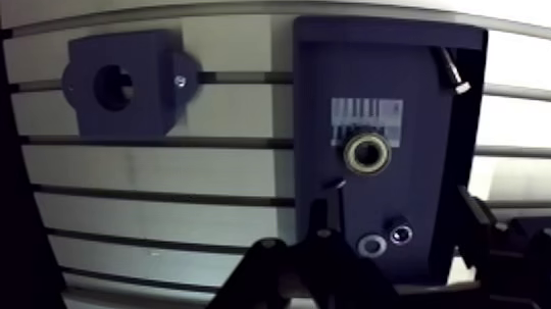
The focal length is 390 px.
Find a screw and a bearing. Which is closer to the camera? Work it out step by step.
Screw: pixel (455, 71), depth ~ 25.1 cm
Bearing: pixel (365, 153), depth ~ 28.3 cm
Depths: 25.1 < 28.3
Answer: screw
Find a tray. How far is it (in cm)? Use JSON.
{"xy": [408, 78], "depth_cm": 26.5}
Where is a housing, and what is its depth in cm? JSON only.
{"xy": [123, 83], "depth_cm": 26.7}
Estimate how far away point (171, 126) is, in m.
0.272
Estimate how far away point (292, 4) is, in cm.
25.4
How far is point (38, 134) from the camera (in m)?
0.281
